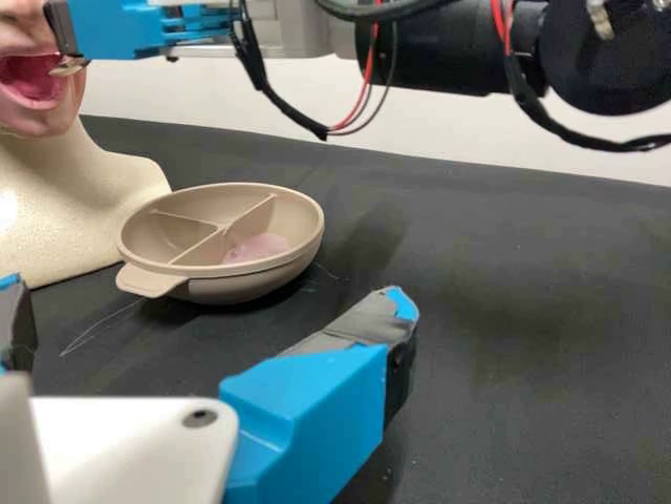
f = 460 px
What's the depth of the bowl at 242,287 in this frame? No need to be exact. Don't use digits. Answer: Three hundred forty millimetres.
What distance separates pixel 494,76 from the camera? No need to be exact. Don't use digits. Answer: Two hundred forty-eight millimetres.
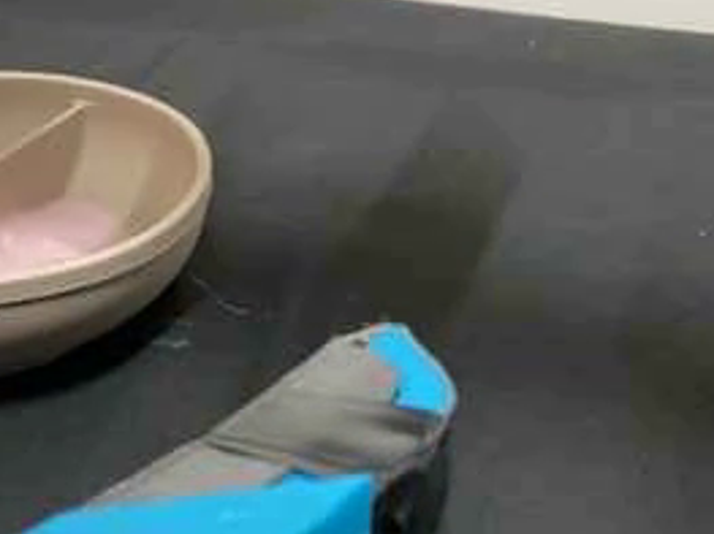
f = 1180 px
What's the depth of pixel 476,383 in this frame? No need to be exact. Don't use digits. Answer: Three hundred ninety millimetres.
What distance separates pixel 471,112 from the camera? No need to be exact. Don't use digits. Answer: Five hundred fifty-three millimetres.
